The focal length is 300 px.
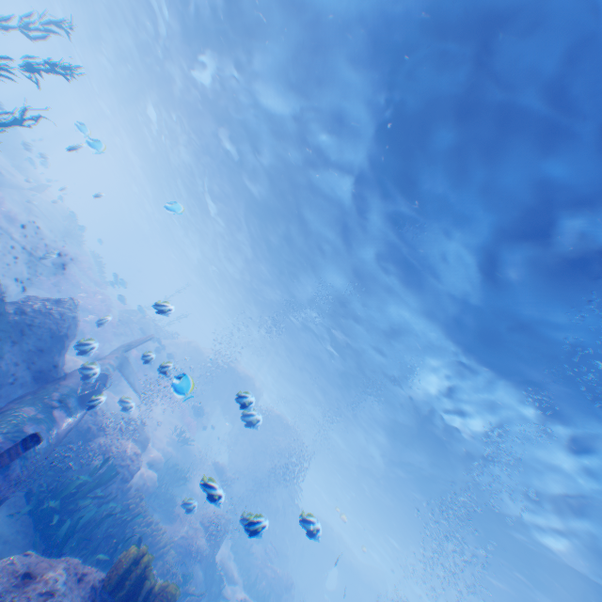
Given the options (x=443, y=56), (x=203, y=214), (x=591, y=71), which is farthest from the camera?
(x=203, y=214)

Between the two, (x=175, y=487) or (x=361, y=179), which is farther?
(x=175, y=487)

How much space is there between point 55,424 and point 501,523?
20252 millimetres

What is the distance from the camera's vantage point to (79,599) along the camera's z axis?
4.36 meters

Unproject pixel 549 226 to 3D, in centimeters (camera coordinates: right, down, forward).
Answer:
(626, -188, 758)

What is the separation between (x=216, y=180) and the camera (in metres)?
22.5

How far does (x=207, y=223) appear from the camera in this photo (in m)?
29.6

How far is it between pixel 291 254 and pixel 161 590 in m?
16.0

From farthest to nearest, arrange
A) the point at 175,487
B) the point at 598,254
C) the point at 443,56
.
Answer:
the point at 175,487, the point at 443,56, the point at 598,254

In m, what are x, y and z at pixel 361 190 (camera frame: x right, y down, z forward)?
(2.39, -4.36, 11.87)

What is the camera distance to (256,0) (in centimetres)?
1130

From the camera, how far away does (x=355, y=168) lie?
11586 mm

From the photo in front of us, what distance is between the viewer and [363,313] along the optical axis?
631 inches

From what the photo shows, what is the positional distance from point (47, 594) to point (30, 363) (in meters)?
6.59

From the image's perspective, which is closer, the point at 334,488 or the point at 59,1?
the point at 59,1

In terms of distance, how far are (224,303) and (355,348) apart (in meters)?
26.8

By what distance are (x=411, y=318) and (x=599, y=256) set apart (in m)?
6.80

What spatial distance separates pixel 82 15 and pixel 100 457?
129ft

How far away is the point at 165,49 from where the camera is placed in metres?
18.8

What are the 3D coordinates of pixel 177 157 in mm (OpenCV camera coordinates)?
(-11070, -12837, 26938)

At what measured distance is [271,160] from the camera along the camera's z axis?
1570cm

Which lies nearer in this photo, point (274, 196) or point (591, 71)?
point (591, 71)

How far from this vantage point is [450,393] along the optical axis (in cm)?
1375
